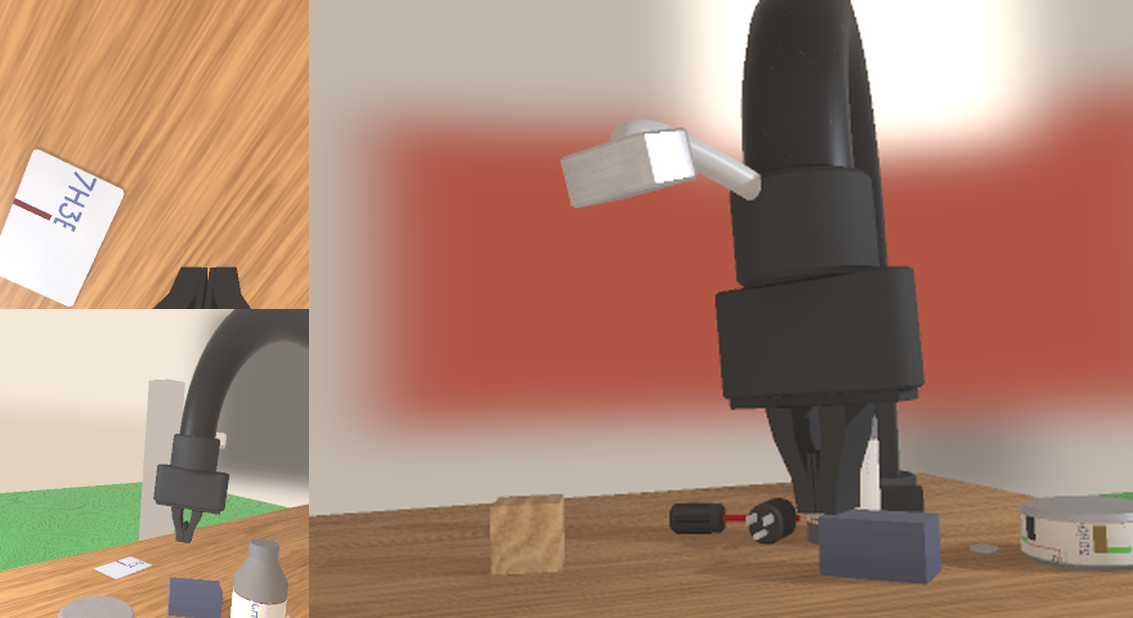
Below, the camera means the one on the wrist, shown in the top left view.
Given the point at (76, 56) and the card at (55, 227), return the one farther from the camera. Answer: When the point at (76, 56) and the card at (55, 227) are compared by camera distance, the farther is the card at (55, 227).
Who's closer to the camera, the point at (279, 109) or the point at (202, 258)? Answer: Between the point at (279, 109) and the point at (202, 258), the one closer to the camera is the point at (279, 109).
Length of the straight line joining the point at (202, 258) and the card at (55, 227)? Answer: The point at (202, 258) and the card at (55, 227) sit about 3.3 inches from each other.
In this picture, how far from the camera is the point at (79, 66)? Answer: The camera is separated from the point at (79, 66) by 8.7 inches.
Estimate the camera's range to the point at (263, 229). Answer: From the lens, the point at (263, 229) is about 8.9 inches away.
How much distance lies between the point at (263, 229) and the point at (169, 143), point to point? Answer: Measured in 3D, the distance from the point at (263, 229) to the point at (169, 143) is 2.8 inches.
